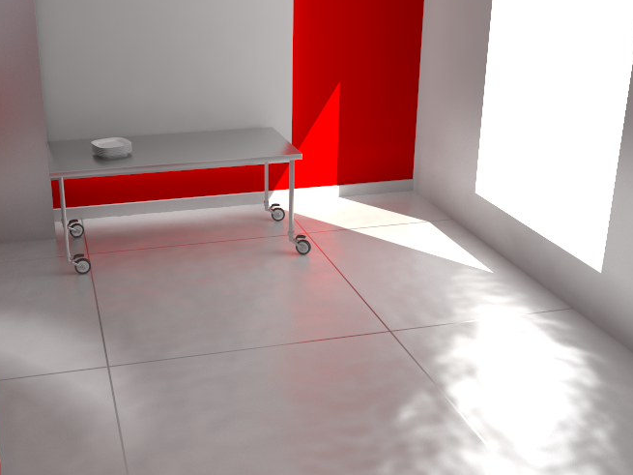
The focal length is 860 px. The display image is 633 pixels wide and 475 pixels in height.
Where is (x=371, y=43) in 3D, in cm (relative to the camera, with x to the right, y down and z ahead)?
(41, -144, 637)

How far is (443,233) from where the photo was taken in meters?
6.03

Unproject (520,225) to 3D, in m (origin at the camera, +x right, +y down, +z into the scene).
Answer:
(1.26, -0.07, 5.42)

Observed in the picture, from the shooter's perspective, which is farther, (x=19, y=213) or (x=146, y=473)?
(x=19, y=213)

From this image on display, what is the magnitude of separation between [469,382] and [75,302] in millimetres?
2244

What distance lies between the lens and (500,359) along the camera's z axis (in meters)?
4.41

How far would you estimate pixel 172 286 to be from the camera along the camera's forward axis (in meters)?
5.10

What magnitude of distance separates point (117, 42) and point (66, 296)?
173cm

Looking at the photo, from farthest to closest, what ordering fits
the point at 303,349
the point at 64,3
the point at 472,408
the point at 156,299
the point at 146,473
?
the point at 64,3, the point at 156,299, the point at 303,349, the point at 472,408, the point at 146,473

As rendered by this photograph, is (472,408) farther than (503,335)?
No

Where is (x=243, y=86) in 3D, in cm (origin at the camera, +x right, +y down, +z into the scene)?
(-51, -104, 588)

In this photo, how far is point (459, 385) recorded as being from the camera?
13.6 feet

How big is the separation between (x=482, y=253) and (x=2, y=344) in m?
3.06

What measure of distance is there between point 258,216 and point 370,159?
3.46 feet

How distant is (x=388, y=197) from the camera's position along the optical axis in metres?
6.72

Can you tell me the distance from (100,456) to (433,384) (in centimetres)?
160

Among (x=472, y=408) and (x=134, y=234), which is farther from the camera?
(x=134, y=234)

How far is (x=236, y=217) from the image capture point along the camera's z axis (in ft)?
20.5

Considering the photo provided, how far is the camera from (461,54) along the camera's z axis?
5.92 metres

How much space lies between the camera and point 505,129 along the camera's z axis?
19.1 feet

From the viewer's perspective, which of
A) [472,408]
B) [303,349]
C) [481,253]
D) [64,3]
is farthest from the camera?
[481,253]

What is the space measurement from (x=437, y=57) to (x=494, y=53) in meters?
0.73

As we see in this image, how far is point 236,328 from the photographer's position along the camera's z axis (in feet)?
15.2
